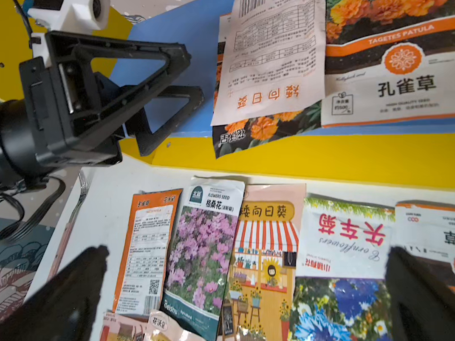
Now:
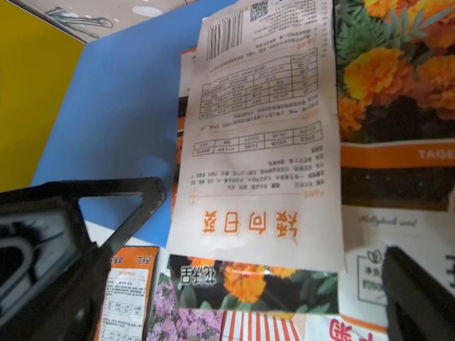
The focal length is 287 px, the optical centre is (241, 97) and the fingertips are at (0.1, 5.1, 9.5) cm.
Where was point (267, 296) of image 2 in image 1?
[279, 132]
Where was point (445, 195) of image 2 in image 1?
[380, 57]
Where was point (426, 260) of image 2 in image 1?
[368, 89]
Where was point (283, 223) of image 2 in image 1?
[290, 91]
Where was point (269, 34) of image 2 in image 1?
out of view
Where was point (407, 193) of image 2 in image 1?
[361, 61]
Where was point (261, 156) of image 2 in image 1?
[277, 63]
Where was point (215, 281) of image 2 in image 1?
[244, 136]
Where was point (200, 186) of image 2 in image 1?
[235, 86]
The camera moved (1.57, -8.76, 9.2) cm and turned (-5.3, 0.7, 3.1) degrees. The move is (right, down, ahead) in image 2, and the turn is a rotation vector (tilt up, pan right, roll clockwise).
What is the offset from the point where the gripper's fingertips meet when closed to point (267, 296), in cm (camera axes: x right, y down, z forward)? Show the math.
Match in image 1: (279, 132)
Lens distortion: small
Without the rotation = (279, 132) rotated by (5.3, -0.7, -3.1) degrees = (276, 103)
Shift in y = 103 - 296 = -193 px
Pixels from centre = 103 - 97 = 6 px
Depth = (focal length * move down - pixels from centre * move ahead) / shift = (287 * (-8.76) - 6 * 9.2) / (-193) = (-2514.12 - 55.2) / (-193) = -2569.32 / (-193) = 13.3 cm
Right of the camera ~ 1.2 cm
Down from the camera ~ 8.6 cm
Offset = (right, down, depth) - fingertips = (1.2, 8.6, 13.3) - (0.1, 5.1, 9.5) = (1.1, 3.5, 3.8) cm
Between the fingers? no
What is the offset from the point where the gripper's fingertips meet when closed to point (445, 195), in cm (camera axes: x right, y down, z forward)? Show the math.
Match in image 1: (380, 57)
Lens distortion: small
Without the rotation = (380, 57) rotated by (5.3, -0.7, -3.1) degrees = (375, 22)
Shift in y = 22 - 195 = -173 px
Pixels from centre = 22 - 97 = -75 px
Depth = (focal length * move down - pixels from centre * move ahead) / shift = (287 * (-8.76) - (-75) * 9.2) / (-173) = (-2514.12 - (-690)) / (-173) = -1824.12 / (-173) = 10.5 cm
Right of the camera ~ 7.5 cm
Down from the camera ~ 3.3 cm
Offset = (right, down, depth) - fingertips = (7.5, 3.3, 10.5) - (0.1, 5.1, 9.5) = (7.4, -1.8, 1.0) cm
Between the fingers? no
